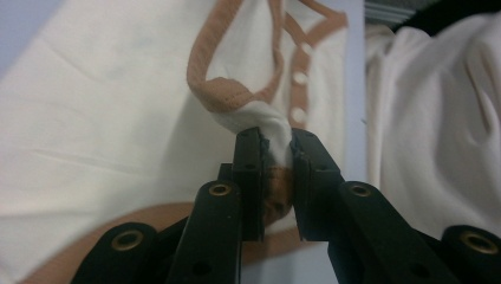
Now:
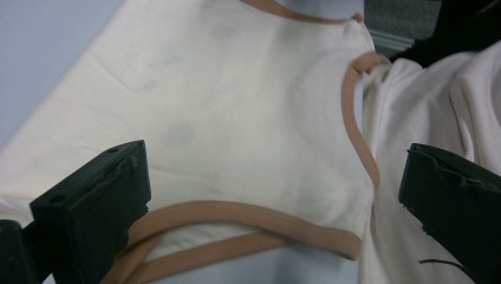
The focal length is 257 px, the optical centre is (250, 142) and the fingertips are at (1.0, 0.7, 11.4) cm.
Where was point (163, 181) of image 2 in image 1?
[132, 184]
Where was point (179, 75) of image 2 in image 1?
[149, 58]
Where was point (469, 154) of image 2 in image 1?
[494, 132]
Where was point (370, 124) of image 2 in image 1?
[374, 104]
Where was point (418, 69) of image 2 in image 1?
[426, 38]
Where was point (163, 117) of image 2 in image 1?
[132, 109]
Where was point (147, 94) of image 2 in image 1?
[112, 82]
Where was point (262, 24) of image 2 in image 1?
out of view
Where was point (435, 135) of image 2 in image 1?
[450, 111]
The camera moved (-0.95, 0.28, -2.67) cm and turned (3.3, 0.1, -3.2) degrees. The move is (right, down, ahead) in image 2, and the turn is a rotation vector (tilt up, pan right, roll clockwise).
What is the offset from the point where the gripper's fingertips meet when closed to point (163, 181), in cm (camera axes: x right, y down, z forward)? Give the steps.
In image 1: (132, 184)
Lens distortion: small
Without the rotation = (132, 184) rotated by (-3.3, -0.1, 3.2) degrees = (128, 193)
Disparity in x = 128 - 163 = -35 px
Pixels from centre = 128 - 250 = -122 px
Depth = (focal length * move right - pixels from centre * move ahead) / disparity = (257 * (-0.95) - (-122) * (-2.67)) / (-35) = (-244.15 - 325.74) / (-35) = -569.89 / (-35) = 16.3 cm
Right of the camera = (x - centre x) * depth / focal length = (163 - 250) * 16.3 / 257 = -5.5 cm
Down from the camera = (y - centre y) * depth / focal length = (181 - 142) * 16.3 / 257 = 2.5 cm
Offset = (right, down, depth) - fingertips = (-5.5, 2.5, 16.3) - (1.0, 0.7, 11.4) = (-6.5, 1.8, 4.9) cm
Would closing now pinch that exact spot? no
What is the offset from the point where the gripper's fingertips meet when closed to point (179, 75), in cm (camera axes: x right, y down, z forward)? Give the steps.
In image 1: (149, 58)
Lens distortion: small
Without the rotation = (149, 58) rotated by (-3.3, -0.1, 3.2) degrees = (155, 69)
Disparity in x = 155 - 179 = -24 px
Pixels from centre = 155 - 250 = -95 px
Depth = (focal length * move right - pixels from centre * move ahead) / disparity = (257 * (-0.95) - (-95) * (-2.67)) / (-24) = (-244.15 - 253.65) / (-24) = -497.8 / (-24) = 20.7 cm
Right of the camera = (x - centre x) * depth / focal length = (179 - 250) * 20.7 / 257 = -5.7 cm
Down from the camera = (y - centre y) * depth / focal length = (75 - 142) * 20.7 / 257 = -5.4 cm
Offset = (right, down, depth) - fingertips = (-5.7, -5.4, 20.7) - (1.0, 0.7, 11.4) = (-6.7, -6.1, 9.3) cm
Would closing now pinch that exact spot? no
